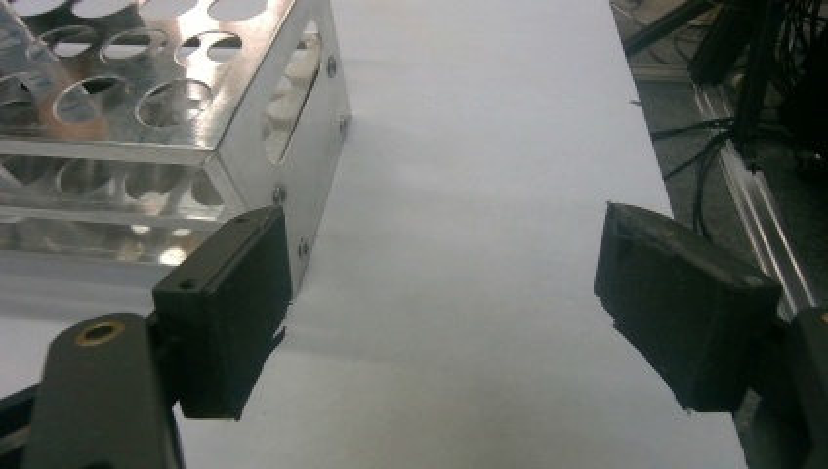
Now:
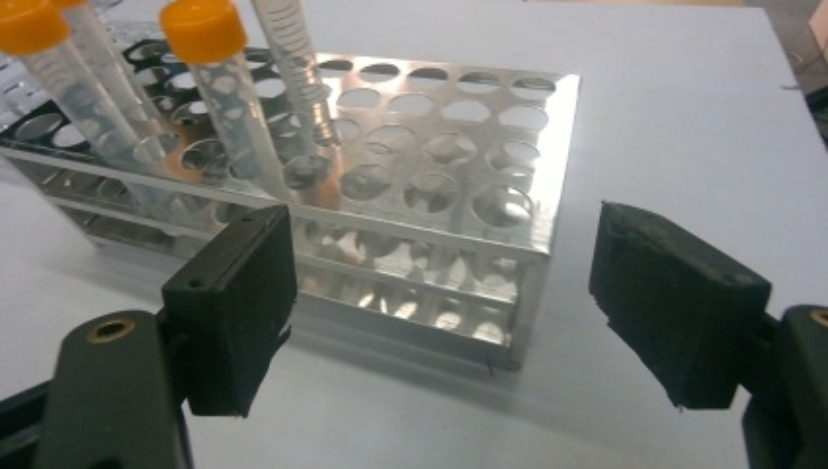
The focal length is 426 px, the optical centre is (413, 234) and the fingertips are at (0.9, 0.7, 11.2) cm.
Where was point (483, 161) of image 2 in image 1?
[169, 56]
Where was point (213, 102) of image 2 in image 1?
out of view
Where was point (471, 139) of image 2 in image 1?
[164, 33]
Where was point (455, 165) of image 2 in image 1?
[134, 64]
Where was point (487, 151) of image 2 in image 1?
[176, 45]
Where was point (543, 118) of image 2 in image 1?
[260, 4]
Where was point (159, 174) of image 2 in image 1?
out of view
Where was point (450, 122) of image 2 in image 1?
[146, 18]
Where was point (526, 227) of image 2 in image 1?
[195, 123]
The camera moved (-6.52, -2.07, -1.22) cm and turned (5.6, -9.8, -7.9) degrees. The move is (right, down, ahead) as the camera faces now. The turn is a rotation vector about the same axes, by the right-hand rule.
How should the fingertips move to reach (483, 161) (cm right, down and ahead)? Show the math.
Same point in image 1: (169, 56)
Lens distortion: small
Corrected for the turn = (169, 56) rotated by (-5.6, 9.8, 7.9) degrees = (285, 90)
Disparity in x = 285 - 483 = -198 px
Pixels from centre = 285 - 413 = -128 px
Depth = (focal length * move right - pixels from centre * move ahead) / disparity = (426 * (-6.52) - (-128) * (-1.22)) / (-198) = (-2777.52 - 156.16) / (-198) = -2933.68 / (-198) = 14.8 cm
Right of the camera = (x - centre x) * depth / focal length = (483 - 413) * 14.8 / 426 = 2.4 cm
Down from the camera = (y - centre y) * depth / focal length = (161 - 234) * 14.8 / 426 = -2.5 cm
From the fingertips = (right, down, depth) - fingertips = (2.4, -2.5, 14.8) - (0.9, 0.7, 11.2) = (1.5, -3.2, 3.6) cm
Would closing now pinch that exact spot? no
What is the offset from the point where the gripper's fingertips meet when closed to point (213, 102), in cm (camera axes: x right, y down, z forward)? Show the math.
Same point in image 1: out of view, so can't triangulate
Depth ≈ 13.3 cm
Right of the camera = (x - centre x) * depth / focal length = (213 - 413) * 13.3 / 426 = -6.2 cm
Down from the camera = (y - centre y) * depth / focal length = (102 - 234) * 13.3 / 426 = -4.1 cm
From the fingertips = (right, down, depth) - fingertips = (-6.2, -4.1, 13.3) - (0.9, 0.7, 11.2) = (-7.1, -4.8, 2.1) cm
Would closing now pinch that exact spot? no
